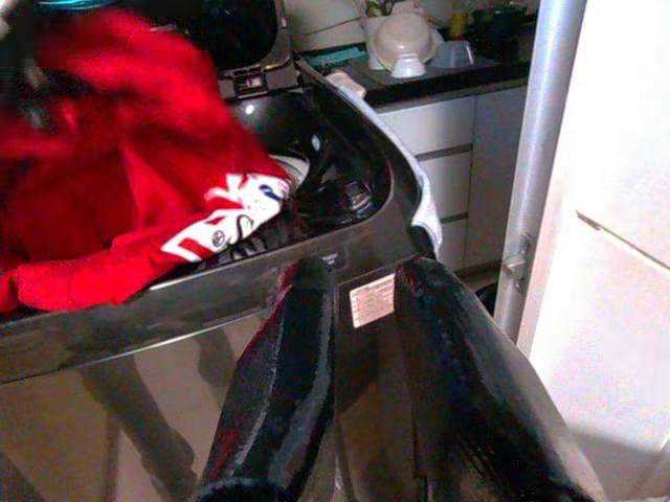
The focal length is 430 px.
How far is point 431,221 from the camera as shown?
0.38 metres

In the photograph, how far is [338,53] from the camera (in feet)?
4.17

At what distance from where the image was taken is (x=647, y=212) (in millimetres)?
245

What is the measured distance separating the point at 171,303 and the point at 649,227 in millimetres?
324

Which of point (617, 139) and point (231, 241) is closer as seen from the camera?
point (617, 139)

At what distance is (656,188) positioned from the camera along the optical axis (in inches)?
9.31

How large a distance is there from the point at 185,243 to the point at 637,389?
1.141 ft

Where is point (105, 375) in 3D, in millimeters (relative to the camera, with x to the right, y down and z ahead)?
(-182, 104, 339)

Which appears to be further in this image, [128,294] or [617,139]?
[128,294]

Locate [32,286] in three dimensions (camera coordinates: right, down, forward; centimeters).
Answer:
(-22.2, 2.9, 31.3)

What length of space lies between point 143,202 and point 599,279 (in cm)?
36.2

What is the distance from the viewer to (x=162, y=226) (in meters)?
0.35

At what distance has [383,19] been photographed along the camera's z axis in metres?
1.02

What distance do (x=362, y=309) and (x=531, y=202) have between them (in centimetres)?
16.3

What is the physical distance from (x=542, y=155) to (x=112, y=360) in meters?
0.36

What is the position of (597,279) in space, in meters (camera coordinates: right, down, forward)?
(0.188, 0.023, 0.295)

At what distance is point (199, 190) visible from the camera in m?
0.38

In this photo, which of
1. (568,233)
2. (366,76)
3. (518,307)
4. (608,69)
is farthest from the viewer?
(366,76)

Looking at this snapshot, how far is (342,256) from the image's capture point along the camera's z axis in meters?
0.35

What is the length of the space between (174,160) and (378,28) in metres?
0.81

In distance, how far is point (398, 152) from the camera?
16.62 inches

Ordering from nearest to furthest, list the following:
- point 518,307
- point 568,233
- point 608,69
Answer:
point 608,69, point 568,233, point 518,307

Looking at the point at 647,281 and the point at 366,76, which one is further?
the point at 366,76
